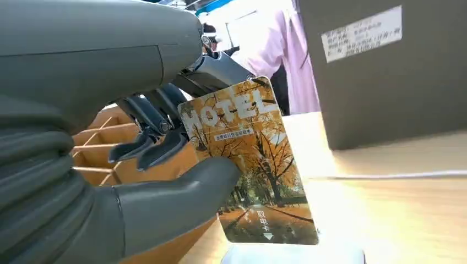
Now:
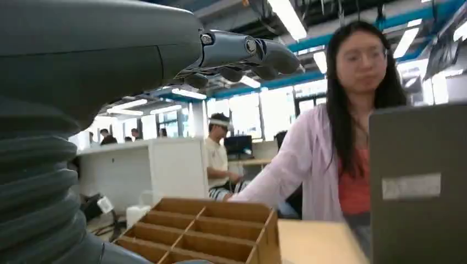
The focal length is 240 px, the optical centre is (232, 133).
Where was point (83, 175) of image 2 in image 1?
hidden
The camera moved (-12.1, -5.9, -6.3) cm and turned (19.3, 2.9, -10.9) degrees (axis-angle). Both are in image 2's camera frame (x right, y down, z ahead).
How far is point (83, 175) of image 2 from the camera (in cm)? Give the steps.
Match in image 1: hidden, so can't triangulate
Depth by eye ≈ 100.7 cm
